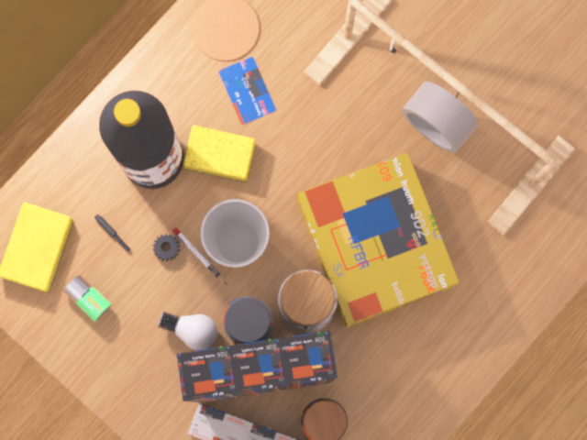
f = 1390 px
distance from the bulb at (191, 329) to the battery at (87, 298) is roughly 15 centimeters
The nearer to the camera, of the bulb at (191, 329) and the box at (257, 368), is the box.
Of the point at (20, 27) and the gear at (163, 241), the shallower in depth is the gear at (163, 241).
